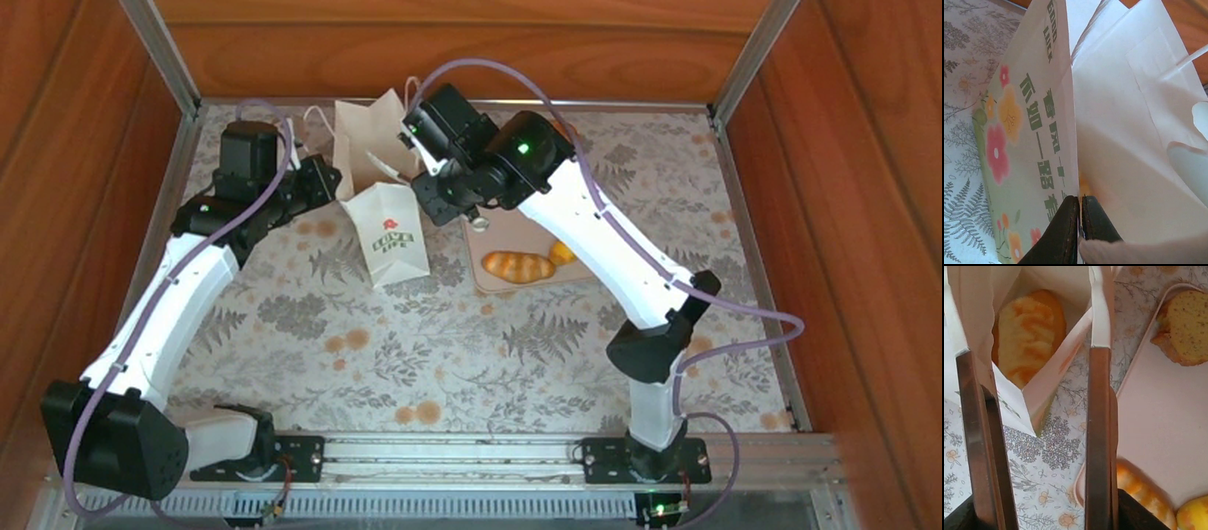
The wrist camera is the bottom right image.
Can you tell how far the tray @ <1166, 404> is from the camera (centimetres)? About 42.3 cm
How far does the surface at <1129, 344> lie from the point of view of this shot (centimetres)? About 43.5 cm
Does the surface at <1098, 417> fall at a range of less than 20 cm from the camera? Yes
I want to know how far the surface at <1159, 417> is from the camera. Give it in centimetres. About 41.8 cm
